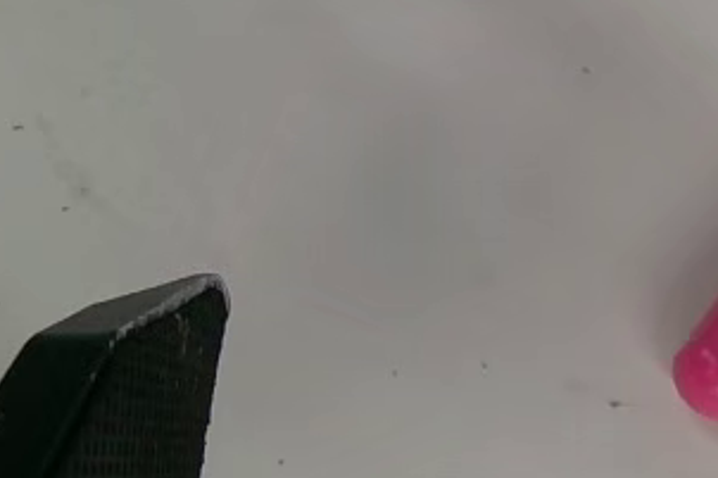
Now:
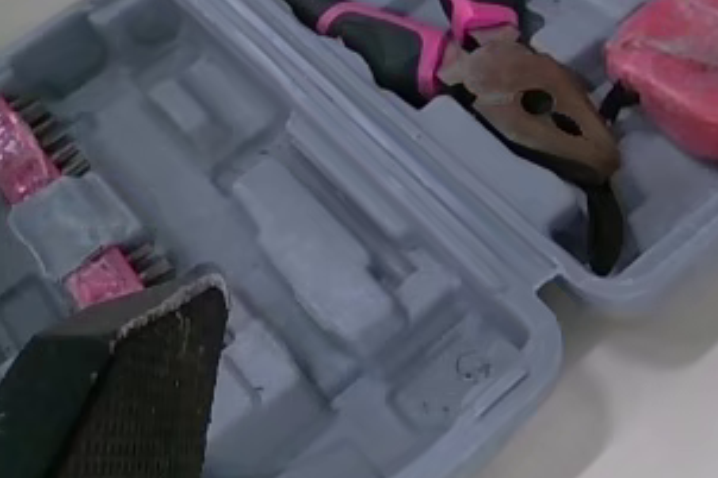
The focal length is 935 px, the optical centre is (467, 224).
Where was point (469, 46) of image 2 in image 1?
out of view
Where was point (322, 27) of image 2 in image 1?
out of view
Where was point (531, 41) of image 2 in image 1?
out of view
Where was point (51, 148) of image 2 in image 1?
out of view
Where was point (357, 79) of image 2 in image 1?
out of view
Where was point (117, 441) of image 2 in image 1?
on the gripper
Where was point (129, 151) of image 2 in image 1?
out of view
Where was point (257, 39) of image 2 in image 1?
out of view
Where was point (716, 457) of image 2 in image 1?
out of view
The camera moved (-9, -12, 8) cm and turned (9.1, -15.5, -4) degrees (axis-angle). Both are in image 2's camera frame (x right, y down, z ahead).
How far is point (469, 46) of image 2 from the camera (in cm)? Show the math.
In image 1: out of view, so can't triangulate
Estimated depth ≈ 27.3 cm
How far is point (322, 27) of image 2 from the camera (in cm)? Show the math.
In image 1: out of view, so can't triangulate
Estimated depth ≈ 28.1 cm
